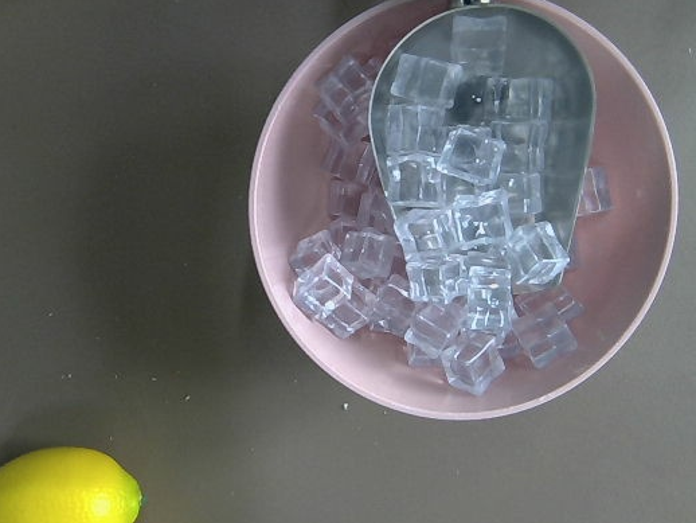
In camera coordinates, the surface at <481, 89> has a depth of 0.291 meters.
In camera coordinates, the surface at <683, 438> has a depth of 0.411 meters.
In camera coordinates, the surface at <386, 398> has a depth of 0.295 meters.
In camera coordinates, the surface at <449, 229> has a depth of 0.298 meters.
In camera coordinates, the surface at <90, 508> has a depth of 0.334 meters.
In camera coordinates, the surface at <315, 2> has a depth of 0.366 meters.
